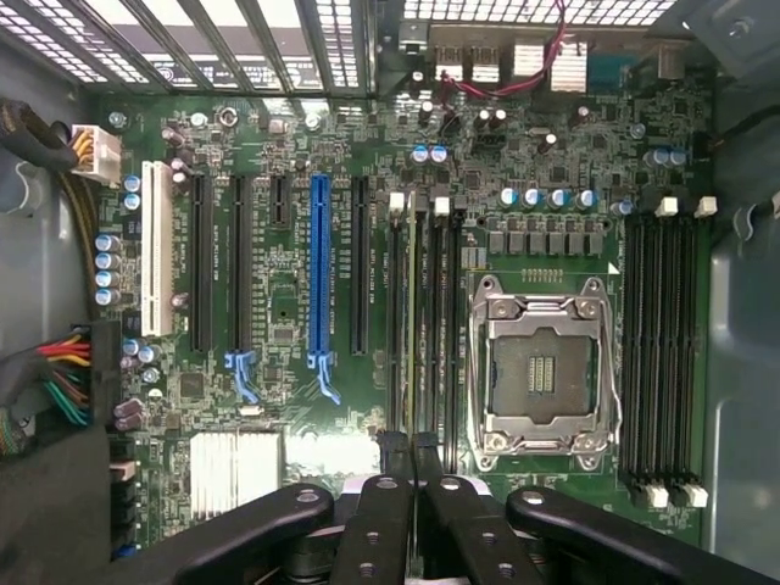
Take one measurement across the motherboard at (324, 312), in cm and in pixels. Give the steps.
Physical size ≈ 32.0 cm
Edges: (104, 314), (706, 310)
Size in pixels = √((706 − 104)² + (314 − 310)²) = 602 px
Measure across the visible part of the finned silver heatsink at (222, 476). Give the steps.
Physical size ≈ 4.5 cm
Edges: (190, 476), (280, 476)
Size in pixels = 280 − 190 = 90 px
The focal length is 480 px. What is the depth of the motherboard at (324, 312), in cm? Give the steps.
Depth = focal length × physical size / size in pixels = 480 × 32.0 / 602 = 25.5 cm
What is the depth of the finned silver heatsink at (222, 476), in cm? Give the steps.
Depth = focal length × physical size / size in pixels = 480 × 4.5 / 90 = 24.0 cm
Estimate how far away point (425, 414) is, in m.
0.253
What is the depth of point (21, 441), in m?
0.184
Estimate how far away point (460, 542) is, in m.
0.082
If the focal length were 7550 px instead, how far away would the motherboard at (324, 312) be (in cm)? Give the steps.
Depth = focal length × physical size / size in pixels = 7550 × 32.0 / 602 = 401.3 cm
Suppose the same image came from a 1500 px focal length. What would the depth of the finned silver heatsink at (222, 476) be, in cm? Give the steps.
Depth = focal length × physical size / size in pixels = 1500 × 4.5 / 90 = 75.0 cm
